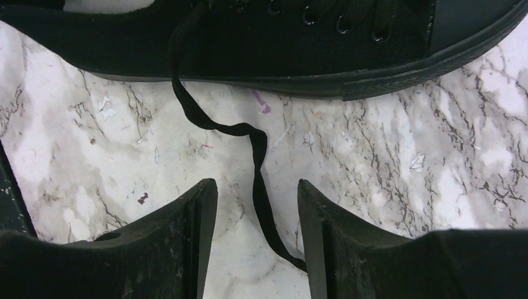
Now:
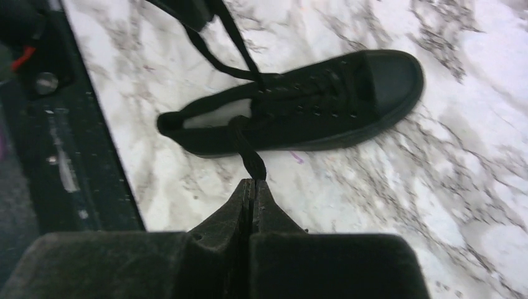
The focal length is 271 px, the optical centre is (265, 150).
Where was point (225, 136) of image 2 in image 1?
[123, 40]
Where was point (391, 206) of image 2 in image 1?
[396, 205]
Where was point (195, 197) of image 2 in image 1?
[91, 141]
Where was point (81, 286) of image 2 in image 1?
on the gripper
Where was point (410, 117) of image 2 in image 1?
[471, 65]
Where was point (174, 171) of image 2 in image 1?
[59, 92]
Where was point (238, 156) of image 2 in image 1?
[166, 85]
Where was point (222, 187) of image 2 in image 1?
[136, 132]
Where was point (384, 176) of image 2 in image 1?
[397, 157]
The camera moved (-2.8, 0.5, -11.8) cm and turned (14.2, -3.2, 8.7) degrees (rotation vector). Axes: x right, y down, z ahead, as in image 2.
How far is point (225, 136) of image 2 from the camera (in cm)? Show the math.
In image 1: (123, 40)
Lens distortion: small
With the camera's turn undone = (123, 40) rotated by (-14.2, 3.2, -8.7) degrees = (140, 133)
Parallax in x = 140 - 225 = -85 px
Pixels from centre = 140 - 265 = -125 px
Depth = (focal length * move right - pixels from centre * move ahead) / parallax = (271 * (-2.8) - (-125) * (-11.8)) / (-85) = (-758.8 - 1475) / (-85) = -2233.8 / (-85) = 26.3 cm
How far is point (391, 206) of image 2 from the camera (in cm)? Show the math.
In image 1: (396, 205)
Lens distortion: small
With the camera's turn undone = (396, 205) rotated by (-14.2, 3.2, -8.7) degrees = (440, 258)
Parallax in y = 258 - 206 = 52 px
Pixels from centre = 258 - 150 = 108 px
Depth = (focal length * move down - pixels from centre * move ahead) / parallax = (271 * 0.5 - 108 * (-11.8)) / 52 = (135.5 - (-1274.4)) / 52 = 1409.9 / 52 = 27.1 cm
